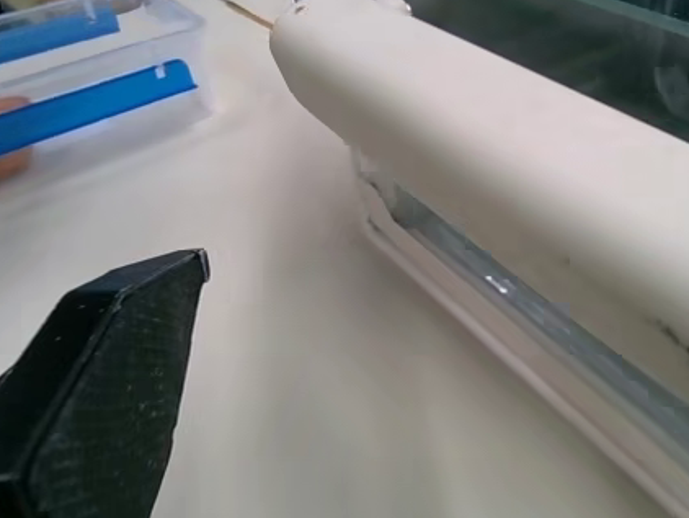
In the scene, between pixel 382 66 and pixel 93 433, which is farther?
pixel 382 66

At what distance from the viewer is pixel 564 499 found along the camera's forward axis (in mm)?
211

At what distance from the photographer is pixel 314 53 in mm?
129

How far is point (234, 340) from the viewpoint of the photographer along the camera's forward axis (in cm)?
28.7

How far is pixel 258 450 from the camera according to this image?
244 mm

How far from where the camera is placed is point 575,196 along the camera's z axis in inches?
3.21

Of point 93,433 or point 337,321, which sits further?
point 337,321

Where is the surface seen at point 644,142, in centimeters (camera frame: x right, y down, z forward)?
(4.1, -1.6, 8.4)

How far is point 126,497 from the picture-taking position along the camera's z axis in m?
0.08

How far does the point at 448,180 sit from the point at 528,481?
152mm

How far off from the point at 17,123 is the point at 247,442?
244 mm

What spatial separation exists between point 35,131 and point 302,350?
8.71 inches

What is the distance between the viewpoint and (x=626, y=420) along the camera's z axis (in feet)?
0.62

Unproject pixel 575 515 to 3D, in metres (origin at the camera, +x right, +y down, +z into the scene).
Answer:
(0.075, 0.083, 0.206)

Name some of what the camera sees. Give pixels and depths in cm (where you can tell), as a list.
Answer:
- cream plastic-looking bar handle (528, 182): 8.7 cm
- clear glass door (577, 4)
- food container (46, 102): 37.9 cm

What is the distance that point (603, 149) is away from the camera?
85 mm

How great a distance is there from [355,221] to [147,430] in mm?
264

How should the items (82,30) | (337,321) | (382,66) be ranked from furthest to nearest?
(82,30) → (337,321) → (382,66)
